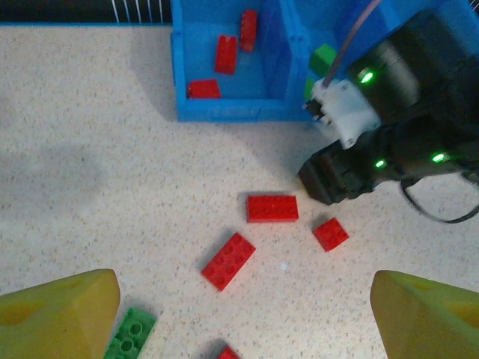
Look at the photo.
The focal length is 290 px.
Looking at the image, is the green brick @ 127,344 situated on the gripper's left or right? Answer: left
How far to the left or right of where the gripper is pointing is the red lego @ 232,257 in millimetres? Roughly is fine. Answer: left: 13
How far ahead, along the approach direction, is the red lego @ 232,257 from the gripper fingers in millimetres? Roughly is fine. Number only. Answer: 190
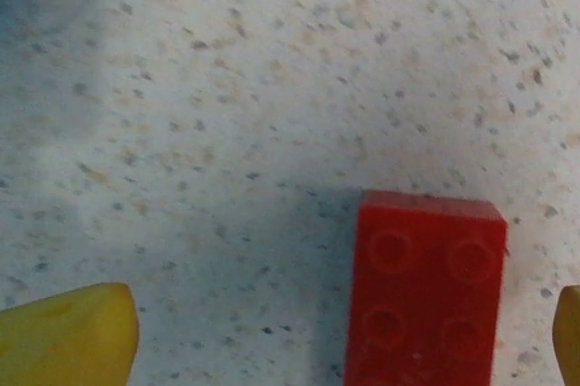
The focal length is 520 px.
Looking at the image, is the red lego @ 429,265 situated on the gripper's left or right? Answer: right
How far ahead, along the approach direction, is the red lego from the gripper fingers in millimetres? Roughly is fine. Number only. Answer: 15
